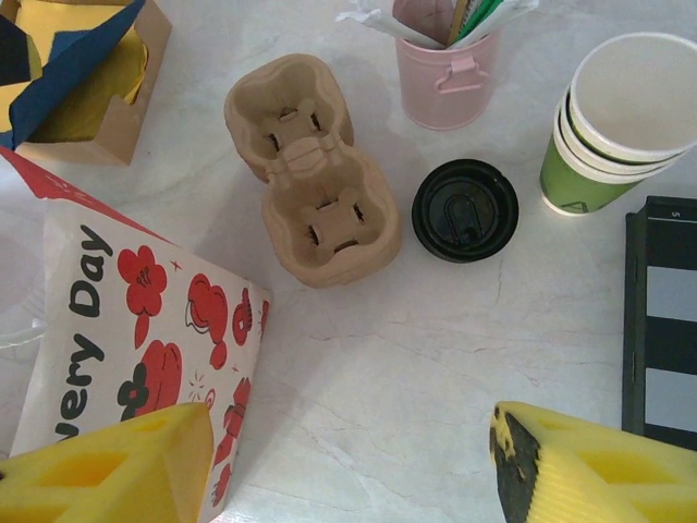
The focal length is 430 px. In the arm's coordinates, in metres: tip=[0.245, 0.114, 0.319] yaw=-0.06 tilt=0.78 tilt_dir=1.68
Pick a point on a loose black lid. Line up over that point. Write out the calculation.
Loose black lid: pixel (465, 209)
Going straight down, the gripper lands at: (406, 403)
Gap right in the picture ≈ 0.064 m
Gap up in the picture ≈ 0.167 m
Picture right, in the arm's axes = (cos(yaw), sin(yaw)) = (cos(-0.06), sin(-0.06)) = (0.998, -0.060)
Picture up, in the arm's axes = (-sin(yaw), cos(yaw)) = (0.060, 0.998)
Move = gap right * picture right + gap up * picture up = 0.064 * (0.998, -0.060) + 0.167 * (0.060, 0.998) = (0.074, 0.163) m
Target = tip + move = (0.245, 0.114) + (0.074, 0.163) = (0.319, 0.277) m
Distance to move = sqrt(0.074^2 + 0.163^2) = 0.179 m
Already lined up (within 0.02 m)? 0.179 >= 0.02, so no
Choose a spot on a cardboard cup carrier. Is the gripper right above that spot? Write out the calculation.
Cardboard cup carrier: pixel (310, 185)
Going straight down, the gripper lands at: (406, 403)
Gap right in the picture ≈ -0.071 m
Gap up in the picture ≈ 0.184 m
Picture right, in the arm's axes = (cos(yaw), sin(yaw)) = (cos(-0.06), sin(-0.06)) = (0.998, -0.060)
Picture up, in the arm's axes = (-sin(yaw), cos(yaw)) = (0.060, 0.998)
Move = gap right * picture right + gap up * picture up = -0.071 * (0.998, -0.060) + 0.184 * (0.060, 0.998) = (-0.060, 0.188) m
Target = tip + move = (0.245, 0.114) + (-0.060, 0.188) = (0.185, 0.302) m
Distance to move = sqrt((-0.060)^2 + 0.188^2) = 0.197 m
Lined up (within 0.02 m)? 0.197 >= 0.02, so no
